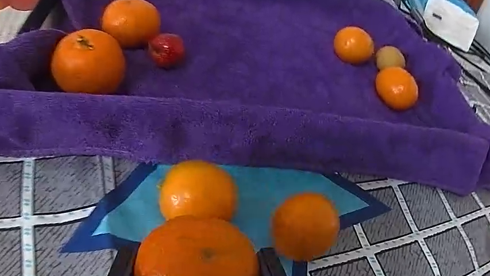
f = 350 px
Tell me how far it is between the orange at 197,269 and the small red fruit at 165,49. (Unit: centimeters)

In the real scene, the orange at 197,269 and the small red fruit at 165,49 are separated by 15.5 centimeters, point to point.

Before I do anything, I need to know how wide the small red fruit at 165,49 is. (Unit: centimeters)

Side to side, the width of the small red fruit at 165,49 is about 2.2 centimeters.

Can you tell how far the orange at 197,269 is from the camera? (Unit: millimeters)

The depth of the orange at 197,269 is 96 millimeters.

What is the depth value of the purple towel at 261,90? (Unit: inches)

The camera is separated from the purple towel at 261,90 by 8.9 inches.

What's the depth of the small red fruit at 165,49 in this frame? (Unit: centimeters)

The small red fruit at 165,49 has a depth from the camera of 21.2 centimeters.

